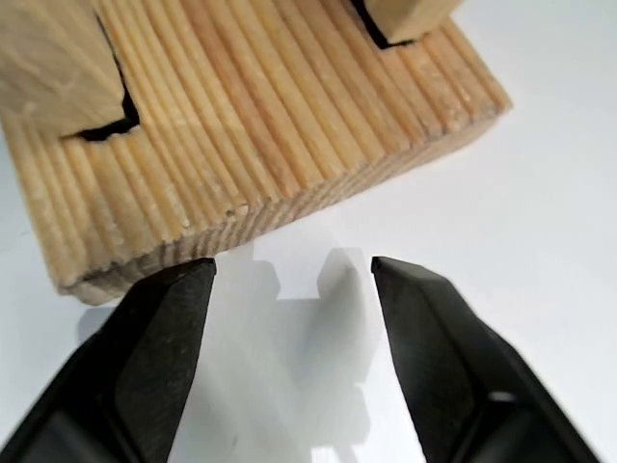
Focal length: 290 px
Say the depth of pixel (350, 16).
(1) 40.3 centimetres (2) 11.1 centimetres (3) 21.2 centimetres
(2) 11.1 centimetres
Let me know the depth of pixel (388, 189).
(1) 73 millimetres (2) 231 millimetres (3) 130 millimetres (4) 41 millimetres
(3) 130 millimetres
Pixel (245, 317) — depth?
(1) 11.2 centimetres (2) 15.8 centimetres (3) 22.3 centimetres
(1) 11.2 centimetres
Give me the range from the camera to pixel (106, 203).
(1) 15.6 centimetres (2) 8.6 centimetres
(2) 8.6 centimetres
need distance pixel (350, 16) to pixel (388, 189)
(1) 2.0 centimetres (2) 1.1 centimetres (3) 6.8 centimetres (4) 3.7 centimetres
(3) 6.8 centimetres
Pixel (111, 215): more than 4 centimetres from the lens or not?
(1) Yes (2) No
(1) Yes
